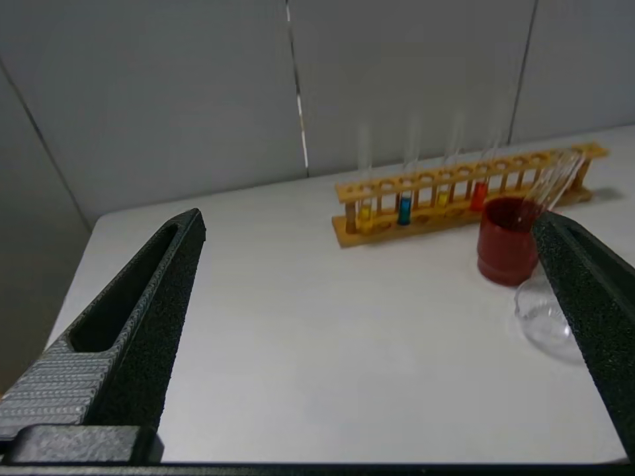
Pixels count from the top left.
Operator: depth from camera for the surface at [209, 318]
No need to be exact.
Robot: Estimated at 53 cm.
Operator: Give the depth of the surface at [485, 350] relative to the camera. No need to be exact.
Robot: Close to 45 cm.
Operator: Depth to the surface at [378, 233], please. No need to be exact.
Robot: About 62 cm.
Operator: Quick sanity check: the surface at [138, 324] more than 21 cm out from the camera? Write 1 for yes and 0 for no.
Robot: 0
